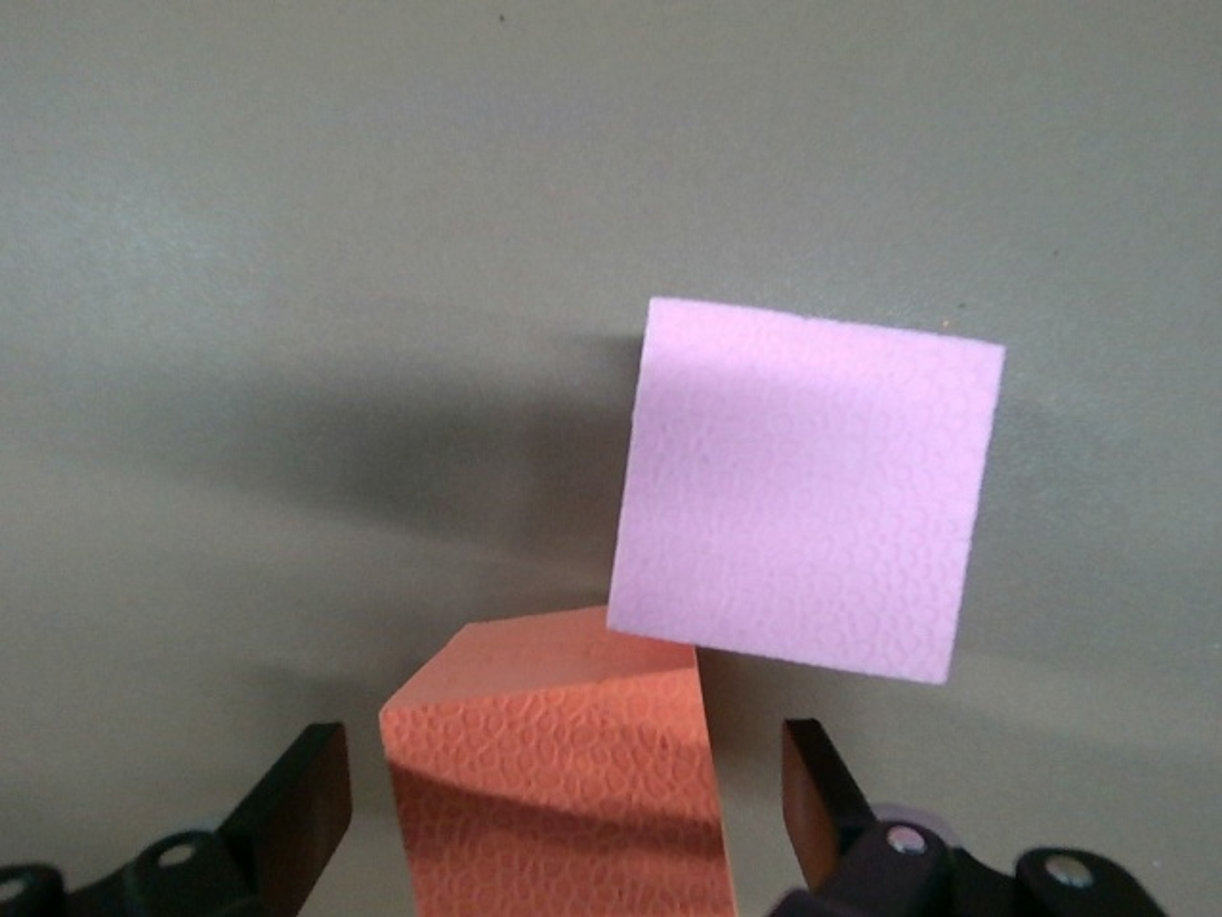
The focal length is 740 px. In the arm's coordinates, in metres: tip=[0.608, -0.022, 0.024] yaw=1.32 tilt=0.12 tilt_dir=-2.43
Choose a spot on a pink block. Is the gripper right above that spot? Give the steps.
Pink block: at (808, 449)
Spot straight below the gripper: (566, 730)
Offset right in the picture ≈ 0.048 m
Offset up in the picture ≈ 0.063 m
Picture right, in the arm's axes = (cos(yaw), sin(yaw)) = (cos(1.32), sin(1.32)) = (0.248, 0.969)
Picture up, in the arm's axes = (-sin(yaw), cos(yaw)) = (-0.969, 0.248)
Move = offset right × picture right + offset up × picture up = 0.048 × (0.248, 0.969) + 0.063 × (-0.969, 0.248) = (-0.049, 0.062) m
Goal = tip + move = (0.608, -0.022) + (-0.049, 0.062) = (0.559, 0.040) m
Length of the move = √((-0.049)² + 0.062²) = 0.079 m
Lined up (within 0.02 m)? 0.079 ≥ 0.02, so no
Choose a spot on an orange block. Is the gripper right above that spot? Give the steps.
Orange block: at (548, 755)
Spot straight below the gripper: (566, 730)
Offset right in the picture ≈ 0.002 m
Offset up in the picture ≈ 0.009 m (as if seen from straight overhead; perspective puts the point's pixel below the landing spot)
Picture right, in the arm's axes = (cos(yaw), sin(yaw)) = (cos(1.32), sin(1.32)) = (0.248, 0.969)
Picture up, in the arm's axes = (-sin(yaw), cos(yaw)) = (-0.969, 0.248)
Move = offset right × picture right + offset up × picture up = 0.002 × (0.248, 0.969) + 0.009 × (-0.969, 0.248) = (-0.008, 0.004) m
Goal = tip + move = (0.608, -0.022) + (-0.008, 0.004) = (0.600, -0.018) m
Length of the move = √((-0.008)² + 0.004²) = 0.009 m
Lined up (within 0.02 m)? 0.009 < 0.02, so yes
